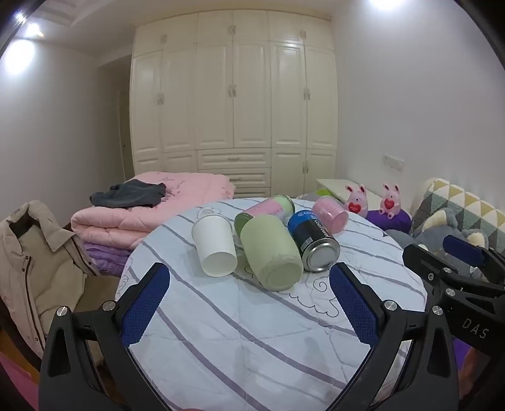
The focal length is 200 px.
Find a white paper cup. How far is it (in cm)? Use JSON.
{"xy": [215, 246], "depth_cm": 26.8}
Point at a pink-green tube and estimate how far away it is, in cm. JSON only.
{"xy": [270, 206], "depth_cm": 37.9}
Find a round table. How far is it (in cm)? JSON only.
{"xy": [252, 341], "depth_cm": 17.5}
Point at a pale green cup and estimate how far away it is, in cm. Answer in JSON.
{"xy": [271, 253], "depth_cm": 24.2}
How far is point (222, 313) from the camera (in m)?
0.212
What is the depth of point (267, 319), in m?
0.205
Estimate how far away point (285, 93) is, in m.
1.782
